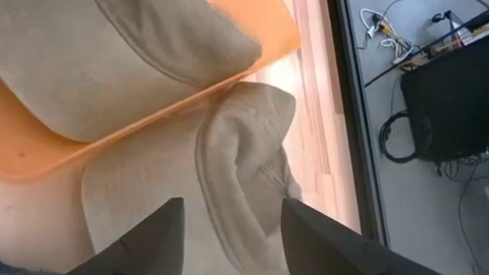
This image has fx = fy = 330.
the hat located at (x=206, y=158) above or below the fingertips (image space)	above
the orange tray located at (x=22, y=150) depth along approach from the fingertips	4 in
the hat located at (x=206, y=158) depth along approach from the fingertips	4 in
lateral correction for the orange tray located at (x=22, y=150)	left
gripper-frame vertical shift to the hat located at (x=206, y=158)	down 1 in
